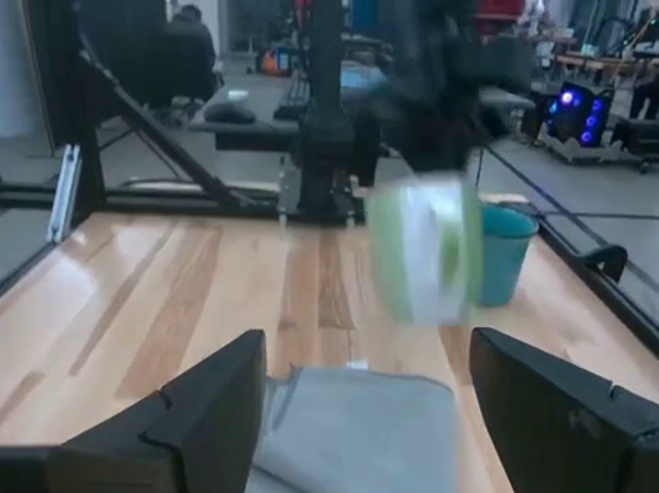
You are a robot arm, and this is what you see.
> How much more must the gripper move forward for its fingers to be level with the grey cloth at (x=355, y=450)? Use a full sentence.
The forward offset of the grey cloth at (x=355, y=450) from the gripper's fingertips along the approach axis is 18.5 cm.
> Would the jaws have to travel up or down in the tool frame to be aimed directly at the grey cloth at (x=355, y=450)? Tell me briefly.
It's down.
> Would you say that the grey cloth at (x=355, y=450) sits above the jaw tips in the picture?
No.
